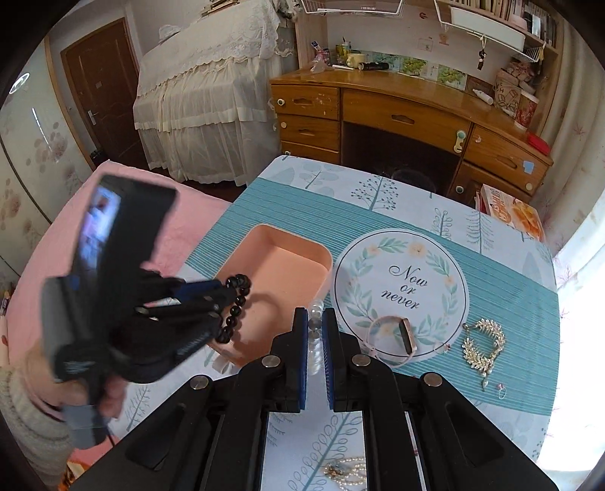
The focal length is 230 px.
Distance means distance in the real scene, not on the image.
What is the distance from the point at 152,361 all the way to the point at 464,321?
36.1cm

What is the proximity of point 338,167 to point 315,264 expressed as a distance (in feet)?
0.847

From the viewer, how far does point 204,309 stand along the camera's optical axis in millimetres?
159

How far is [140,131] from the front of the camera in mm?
1440

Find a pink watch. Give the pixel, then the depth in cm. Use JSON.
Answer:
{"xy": [397, 335], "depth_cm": 27.8}

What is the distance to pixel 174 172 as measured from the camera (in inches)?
59.08

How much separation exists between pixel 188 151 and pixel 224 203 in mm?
1064

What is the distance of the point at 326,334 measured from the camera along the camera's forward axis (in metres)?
0.100

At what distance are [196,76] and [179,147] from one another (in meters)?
0.567

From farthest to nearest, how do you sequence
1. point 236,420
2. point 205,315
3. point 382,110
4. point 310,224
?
1. point 382,110
2. point 310,224
3. point 205,315
4. point 236,420

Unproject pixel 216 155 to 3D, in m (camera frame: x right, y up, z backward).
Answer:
(-0.601, 0.652, -1.255)

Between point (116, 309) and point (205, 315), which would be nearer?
point (116, 309)

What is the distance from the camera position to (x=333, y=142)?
967 millimetres

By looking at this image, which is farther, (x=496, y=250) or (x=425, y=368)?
(x=496, y=250)

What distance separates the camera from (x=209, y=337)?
0.143 m

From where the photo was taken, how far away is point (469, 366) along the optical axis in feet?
0.783

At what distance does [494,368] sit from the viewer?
22.8 centimetres

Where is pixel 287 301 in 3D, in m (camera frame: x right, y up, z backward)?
(-0.035, -0.058, -0.315)
